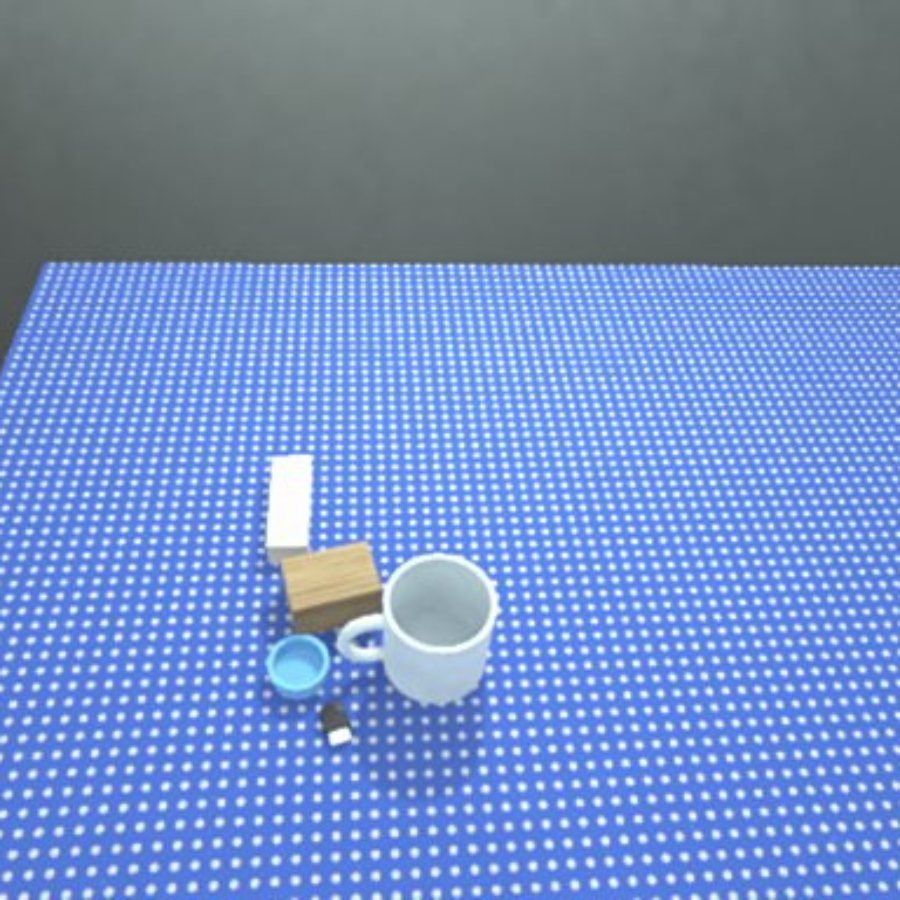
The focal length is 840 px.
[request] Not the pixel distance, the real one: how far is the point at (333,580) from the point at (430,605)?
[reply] Around 85 mm.
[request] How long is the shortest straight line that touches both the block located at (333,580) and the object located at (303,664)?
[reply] Around 8 mm.
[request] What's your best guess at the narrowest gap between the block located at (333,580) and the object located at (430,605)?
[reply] Around 13 mm.
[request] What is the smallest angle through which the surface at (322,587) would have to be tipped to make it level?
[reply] Around 0°.
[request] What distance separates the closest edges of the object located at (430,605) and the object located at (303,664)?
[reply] Around 14 mm.
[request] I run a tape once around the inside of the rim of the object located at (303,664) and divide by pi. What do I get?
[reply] Around 40 mm.
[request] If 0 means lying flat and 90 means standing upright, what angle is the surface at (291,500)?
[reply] Around 0°.
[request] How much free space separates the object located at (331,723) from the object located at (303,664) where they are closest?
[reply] Around 14 mm.
